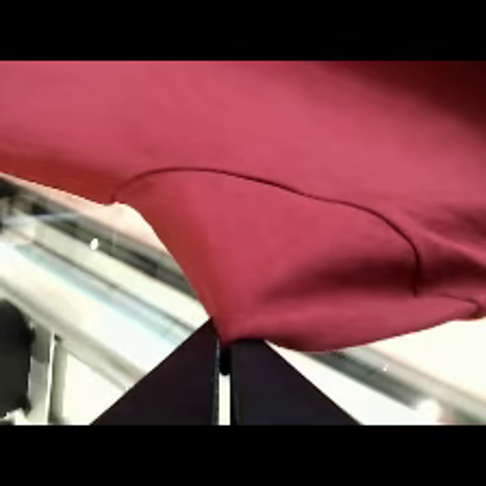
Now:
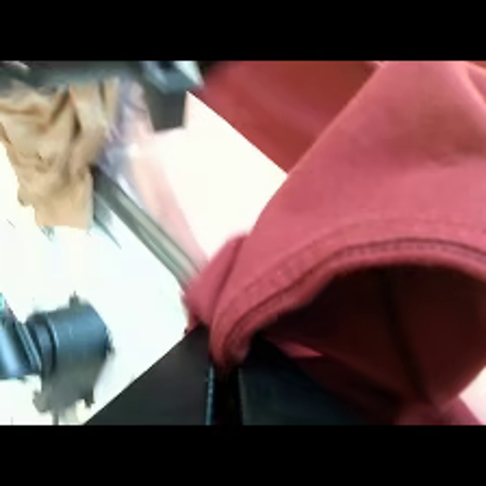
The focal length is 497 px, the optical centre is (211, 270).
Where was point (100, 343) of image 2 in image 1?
[21, 331]
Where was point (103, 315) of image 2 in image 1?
[19, 304]
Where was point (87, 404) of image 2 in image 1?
[27, 410]
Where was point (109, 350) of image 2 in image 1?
[32, 337]
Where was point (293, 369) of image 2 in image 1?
on the gripper
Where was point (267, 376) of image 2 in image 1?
on the gripper
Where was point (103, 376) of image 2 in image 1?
[33, 369]
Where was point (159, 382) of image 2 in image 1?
on the gripper
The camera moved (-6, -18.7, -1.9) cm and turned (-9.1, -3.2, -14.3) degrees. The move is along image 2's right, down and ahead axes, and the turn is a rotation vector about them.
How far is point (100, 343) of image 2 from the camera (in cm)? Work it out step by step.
Match in image 1: (21, 331)
Lens distortion: small
With the camera's turn undone = (21, 331) rotated by (9.1, 3.2, 14.3) degrees = (53, 208)
Disparity in y = 208 - 343 = -135 px
Pixels from centre = 208 - 270 = -62 px
Depth = (focal length * move down - pixels from centre * move ahead) / disparity = (497 * (-18.7) - (-62) * (-1.9)) / (-135) = (-9293.9 - 117.8) / (-135) = -9411.7 / (-135) = 69.7 cm
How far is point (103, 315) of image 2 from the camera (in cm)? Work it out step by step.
Match in image 1: (19, 304)
Lens distortion: small
With the camera's turn undone = (19, 304) rotated by (9.1, 3.2, 14.3) degrees = (56, 181)
Disparity in y = 181 - 315 = -134 px
Pixels from centre = 181 - 270 = -89 px
Depth = (focal length * move down - pixels from centre * move ahead) / disparity = (497 * (-18.7) - (-89) * (-1.9)) / (-134) = (-9293.9 - 169.1) / (-134) = -9463 / (-134) = 70.6 cm
